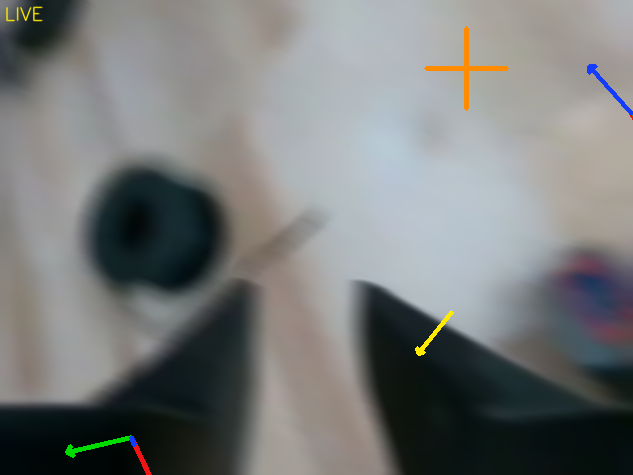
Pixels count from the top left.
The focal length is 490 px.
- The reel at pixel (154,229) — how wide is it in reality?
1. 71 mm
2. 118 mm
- 1. 71 mm
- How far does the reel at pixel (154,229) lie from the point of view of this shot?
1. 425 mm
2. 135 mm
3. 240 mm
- 3. 240 mm
